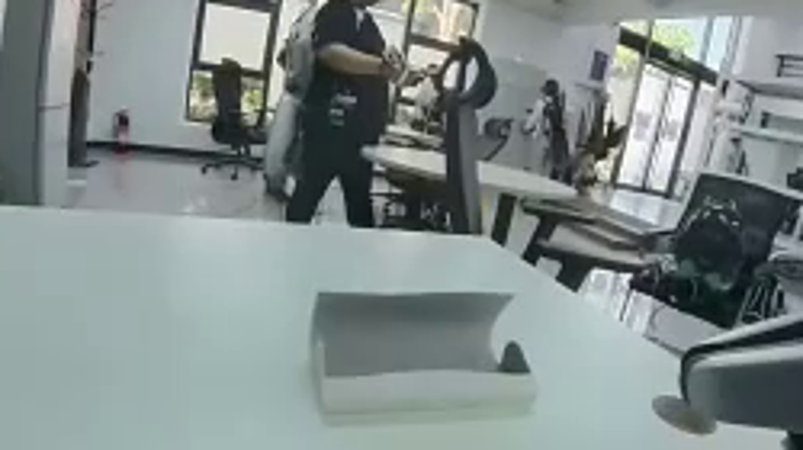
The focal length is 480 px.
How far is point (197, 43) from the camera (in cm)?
472.3
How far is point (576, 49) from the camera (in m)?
5.08
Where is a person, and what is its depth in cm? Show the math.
Pixel: (348, 85)
Opposite edges: (311, 83), (387, 94)
Span in pixels = √((387 - 311)² + (94 - 83)²) = 77 px
Real span ≈ 35.9 cm
Depth = focal length · real span / span in pixels = 480 · 35.9 / 77 = 223.8 cm
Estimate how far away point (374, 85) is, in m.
2.19
